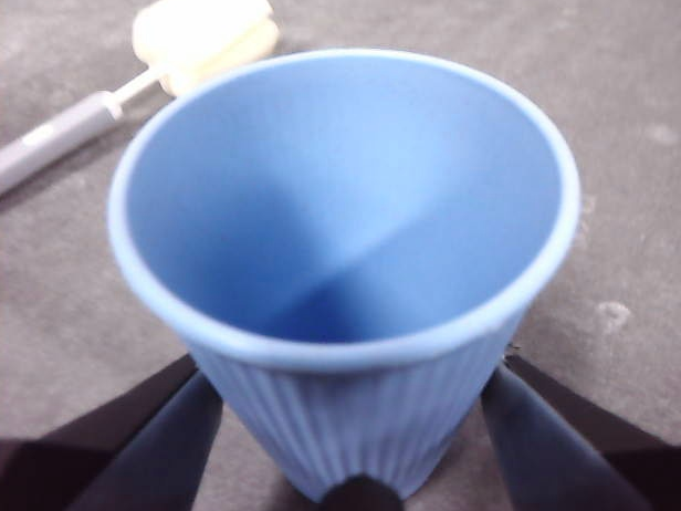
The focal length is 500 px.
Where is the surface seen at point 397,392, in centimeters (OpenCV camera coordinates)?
(0.8, 1.8, 6.7)

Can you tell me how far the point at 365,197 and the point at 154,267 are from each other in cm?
6.3

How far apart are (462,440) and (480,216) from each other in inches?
3.47

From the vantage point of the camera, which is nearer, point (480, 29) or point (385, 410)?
point (385, 410)

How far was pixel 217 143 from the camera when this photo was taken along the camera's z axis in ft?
0.341

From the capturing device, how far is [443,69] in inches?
3.97

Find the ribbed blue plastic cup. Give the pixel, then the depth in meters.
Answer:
[345, 244], 0.140 meters

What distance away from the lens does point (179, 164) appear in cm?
9.6

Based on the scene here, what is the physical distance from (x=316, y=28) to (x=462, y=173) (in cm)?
30.5

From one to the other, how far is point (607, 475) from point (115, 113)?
0.277 m

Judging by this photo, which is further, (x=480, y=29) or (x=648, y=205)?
(x=480, y=29)

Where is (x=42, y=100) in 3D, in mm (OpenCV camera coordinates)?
(-179, -94, 305)

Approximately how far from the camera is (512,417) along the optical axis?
0.112m

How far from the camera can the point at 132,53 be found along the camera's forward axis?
1.130 feet

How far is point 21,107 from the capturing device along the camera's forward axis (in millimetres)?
301

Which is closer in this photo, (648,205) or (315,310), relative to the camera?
(315,310)

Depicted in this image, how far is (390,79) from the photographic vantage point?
0.107 meters

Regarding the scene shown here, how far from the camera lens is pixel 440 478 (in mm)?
155
